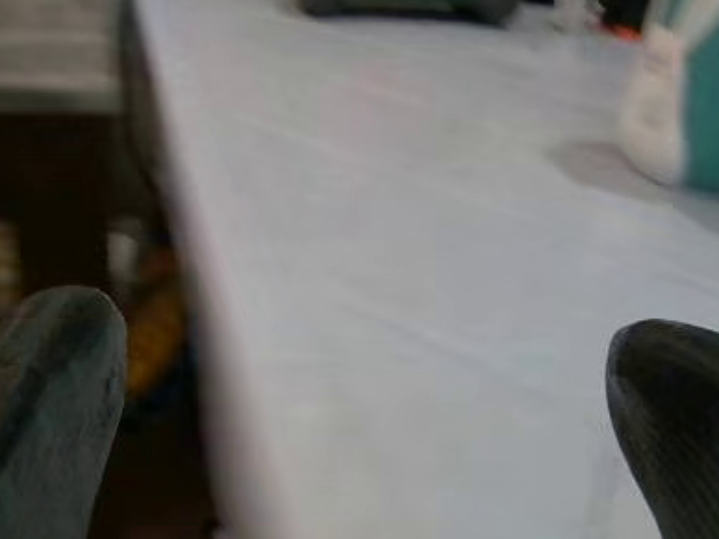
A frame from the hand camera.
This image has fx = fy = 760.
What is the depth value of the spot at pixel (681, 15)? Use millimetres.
344 millimetres
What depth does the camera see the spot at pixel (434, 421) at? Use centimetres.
20.1 centimetres
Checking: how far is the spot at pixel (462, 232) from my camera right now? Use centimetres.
30.1 centimetres
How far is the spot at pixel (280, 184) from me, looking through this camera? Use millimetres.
317 millimetres
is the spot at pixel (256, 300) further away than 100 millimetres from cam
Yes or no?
yes
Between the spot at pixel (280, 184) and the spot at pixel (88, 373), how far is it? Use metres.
0.238 metres
